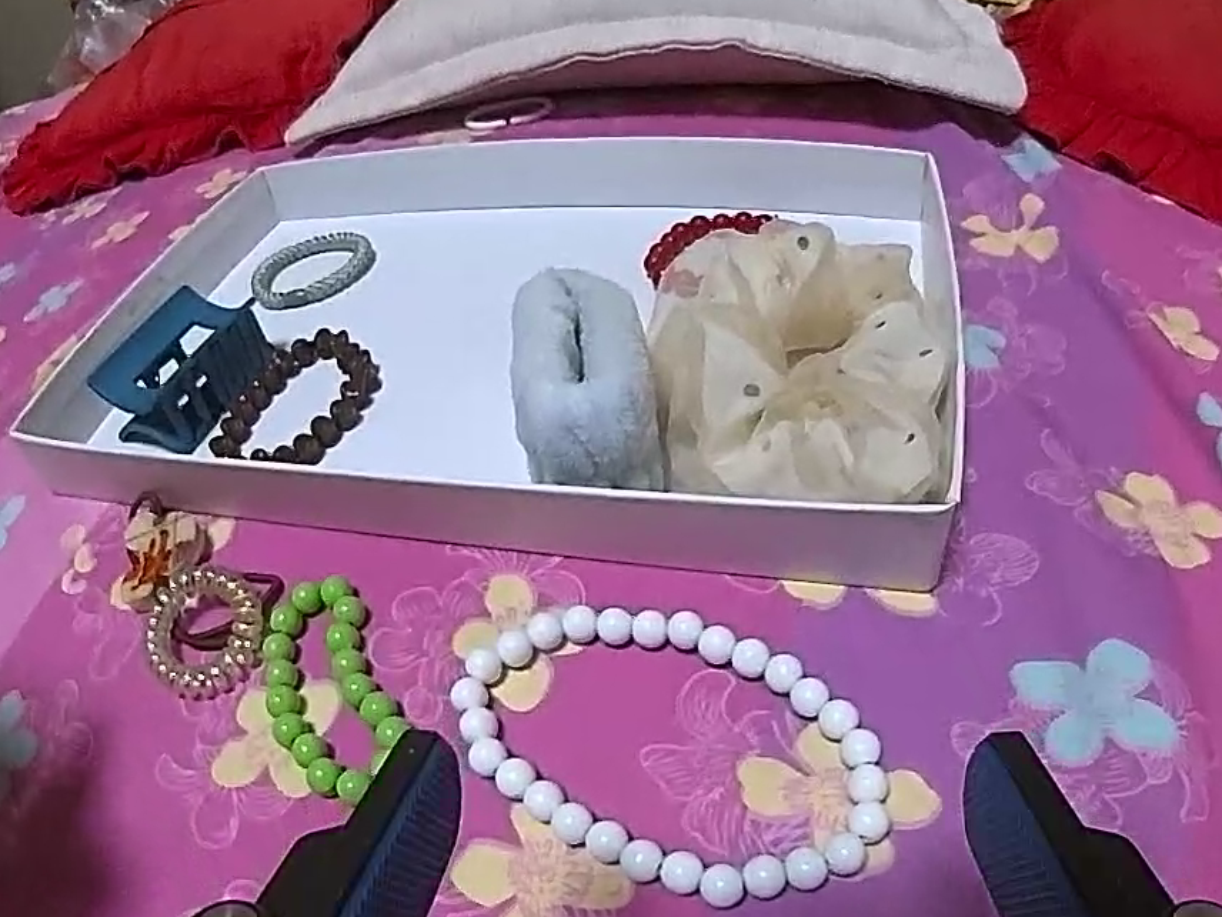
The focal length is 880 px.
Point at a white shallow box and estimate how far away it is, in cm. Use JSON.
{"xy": [548, 514], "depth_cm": 22.9}
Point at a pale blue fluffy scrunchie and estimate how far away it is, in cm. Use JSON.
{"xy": [584, 386], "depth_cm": 21.7}
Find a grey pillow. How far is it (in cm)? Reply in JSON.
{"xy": [677, 0], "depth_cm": 40.8}
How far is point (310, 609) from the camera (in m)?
0.23
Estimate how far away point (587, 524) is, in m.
0.23
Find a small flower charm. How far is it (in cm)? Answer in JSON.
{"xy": [156, 547], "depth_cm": 24.6}
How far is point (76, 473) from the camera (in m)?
0.26
